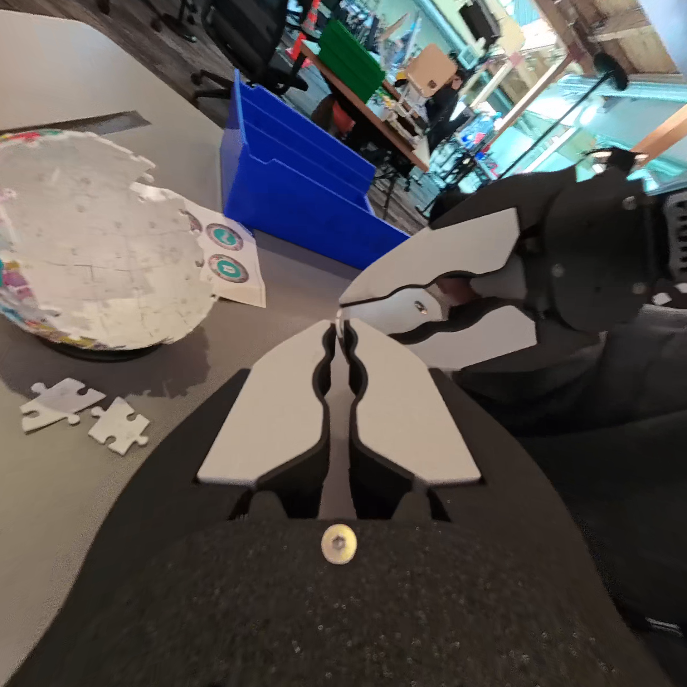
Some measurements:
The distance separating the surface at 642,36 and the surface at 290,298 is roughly 739.5 cm.
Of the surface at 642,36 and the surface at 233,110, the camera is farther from the surface at 642,36.
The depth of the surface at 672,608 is 21.9 cm.
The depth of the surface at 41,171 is 16.1 cm.
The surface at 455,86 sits 224.2 cm from the camera.
